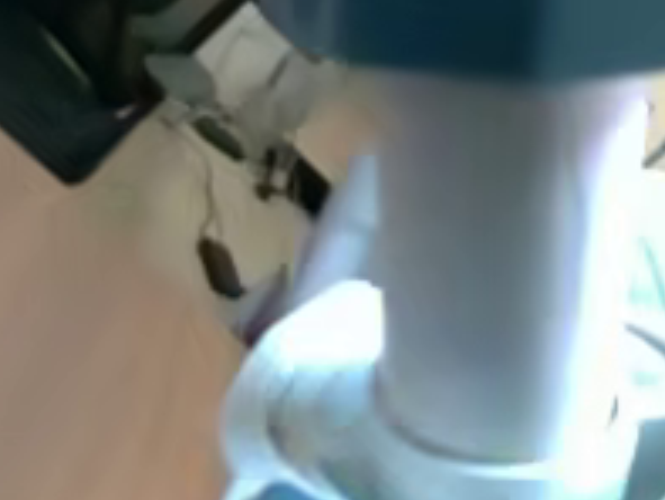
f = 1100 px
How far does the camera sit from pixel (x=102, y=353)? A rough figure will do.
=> 33 in.
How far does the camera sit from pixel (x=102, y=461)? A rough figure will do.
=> 29 in.
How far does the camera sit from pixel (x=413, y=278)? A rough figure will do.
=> 3 in.
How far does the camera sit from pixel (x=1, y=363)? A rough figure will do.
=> 29 in.
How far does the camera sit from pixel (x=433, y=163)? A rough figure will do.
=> 3 in.
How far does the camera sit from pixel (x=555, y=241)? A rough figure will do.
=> 3 in.
